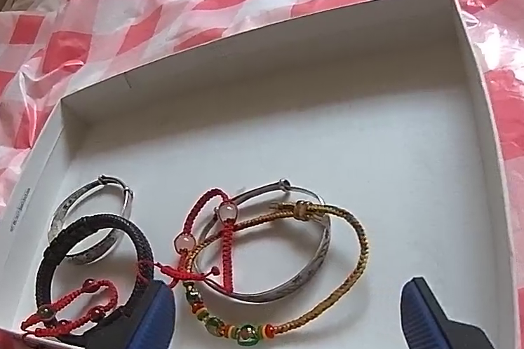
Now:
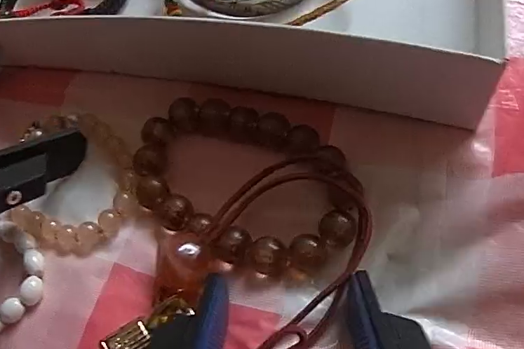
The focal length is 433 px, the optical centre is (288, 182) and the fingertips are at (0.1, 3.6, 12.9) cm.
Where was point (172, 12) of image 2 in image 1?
[197, 311]
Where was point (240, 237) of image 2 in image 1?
out of view
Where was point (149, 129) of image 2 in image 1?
out of view
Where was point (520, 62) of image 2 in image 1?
out of view
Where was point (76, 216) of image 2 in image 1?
out of view
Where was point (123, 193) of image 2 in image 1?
out of view
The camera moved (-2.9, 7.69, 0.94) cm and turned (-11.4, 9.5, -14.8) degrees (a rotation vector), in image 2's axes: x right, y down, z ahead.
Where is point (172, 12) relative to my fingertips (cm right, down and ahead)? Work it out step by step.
Match in image 1: (197, 311)
Lens distortion: too large to triangulate
Estimated depth ≈ 16.9 cm
Right of the camera ≈ -4.9 cm
Down from the camera ≈ -7.2 cm
From the fingertips = (right, down, depth) − fingertips = (-4.9, -7.2, 16.9) − (0.1, 3.6, 12.9) = (-5.0, -10.8, 4.0) cm
Is that point where the fingertips would close? no
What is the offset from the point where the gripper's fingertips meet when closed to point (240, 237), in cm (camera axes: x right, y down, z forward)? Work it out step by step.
Match in image 1: out of view, so can't triangulate
Estimated depth ≈ 12.7 cm
Right of the camera = (x − centre x) × depth / focal length = (240 − 288) × 12.7 / 433 = -1.4 cm
Down from the camera = (y − centre y) × depth / focal length = (237 − 182) × 12.7 / 433 = 1.6 cm
From the fingertips = (right, down, depth) − fingertips = (-1.4, 1.6, 12.7) − (0.1, 3.6, 12.9) = (-1.5, -2.0, -0.2) cm
Is that point where the fingertips would close? no
